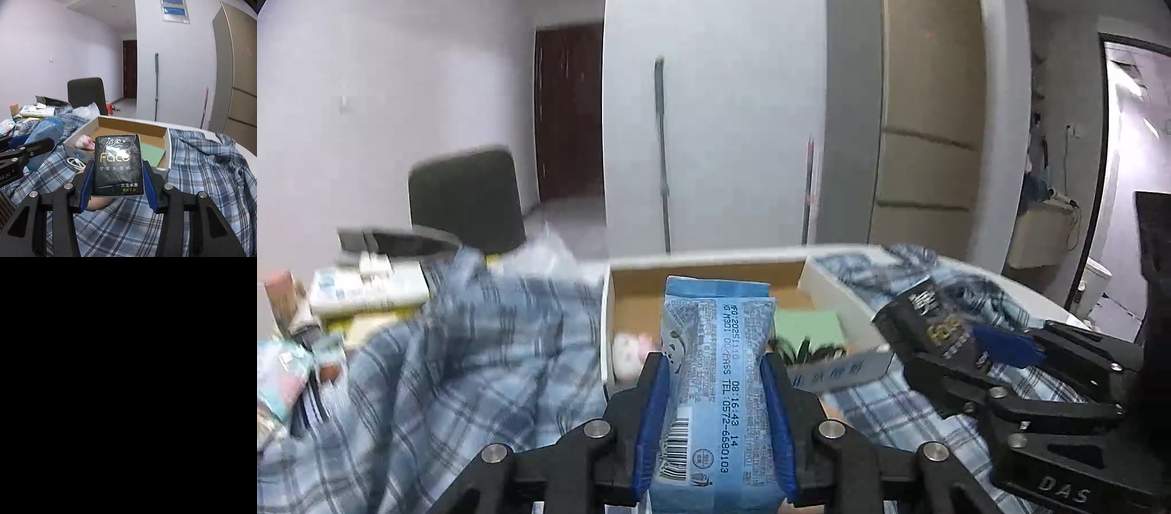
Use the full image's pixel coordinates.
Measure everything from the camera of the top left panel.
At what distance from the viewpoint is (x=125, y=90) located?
4.242 metres

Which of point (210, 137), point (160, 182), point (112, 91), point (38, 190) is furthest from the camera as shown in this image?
point (112, 91)

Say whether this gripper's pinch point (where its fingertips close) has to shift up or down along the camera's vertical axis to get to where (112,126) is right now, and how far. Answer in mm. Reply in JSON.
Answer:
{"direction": "up", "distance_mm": 47}

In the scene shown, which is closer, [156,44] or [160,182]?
[160,182]

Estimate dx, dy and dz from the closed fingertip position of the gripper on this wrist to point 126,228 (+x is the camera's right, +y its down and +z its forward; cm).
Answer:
(1.2, 10.8, 0.7)

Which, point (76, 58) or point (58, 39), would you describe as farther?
point (76, 58)

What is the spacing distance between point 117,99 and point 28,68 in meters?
3.089

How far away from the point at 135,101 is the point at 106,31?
243.1 centimetres

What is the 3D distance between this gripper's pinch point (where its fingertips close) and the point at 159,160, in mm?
172

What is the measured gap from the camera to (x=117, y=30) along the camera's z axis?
3.011 metres

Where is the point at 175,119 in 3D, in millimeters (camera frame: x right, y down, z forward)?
(568, -108, 1403)

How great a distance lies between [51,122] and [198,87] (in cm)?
143.7

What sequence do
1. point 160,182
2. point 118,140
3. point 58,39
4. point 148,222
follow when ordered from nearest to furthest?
point 160,182, point 118,140, point 148,222, point 58,39

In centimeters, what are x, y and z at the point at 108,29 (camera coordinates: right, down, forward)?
(-48.1, -279.4, 255.1)

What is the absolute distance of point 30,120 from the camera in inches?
13.01

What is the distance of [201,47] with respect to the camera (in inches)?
37.44

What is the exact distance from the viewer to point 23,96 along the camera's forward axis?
3.641ft

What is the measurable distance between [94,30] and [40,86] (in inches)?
74.65

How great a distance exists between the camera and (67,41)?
1547 mm

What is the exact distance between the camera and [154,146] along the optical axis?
339mm

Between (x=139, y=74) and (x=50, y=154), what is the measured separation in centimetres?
133.0

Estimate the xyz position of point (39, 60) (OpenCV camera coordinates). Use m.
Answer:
(-1.232, -0.996, 1.172)

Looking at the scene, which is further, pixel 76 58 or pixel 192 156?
pixel 76 58

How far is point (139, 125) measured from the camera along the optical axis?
0.385 metres

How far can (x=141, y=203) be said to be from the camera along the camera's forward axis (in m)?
0.179

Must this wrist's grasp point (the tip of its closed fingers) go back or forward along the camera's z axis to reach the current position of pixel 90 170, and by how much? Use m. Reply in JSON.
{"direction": "back", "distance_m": 0.034}

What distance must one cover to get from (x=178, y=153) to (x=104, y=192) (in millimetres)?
277
